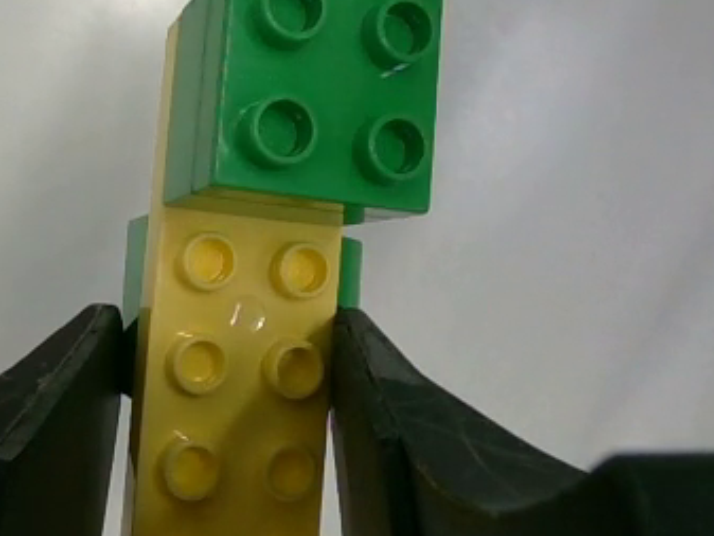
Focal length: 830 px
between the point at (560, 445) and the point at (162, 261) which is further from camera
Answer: The point at (560, 445).
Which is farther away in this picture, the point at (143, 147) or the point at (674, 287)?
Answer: The point at (674, 287).
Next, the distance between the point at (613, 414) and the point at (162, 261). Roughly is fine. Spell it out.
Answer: Three hundred thirty-five millimetres.
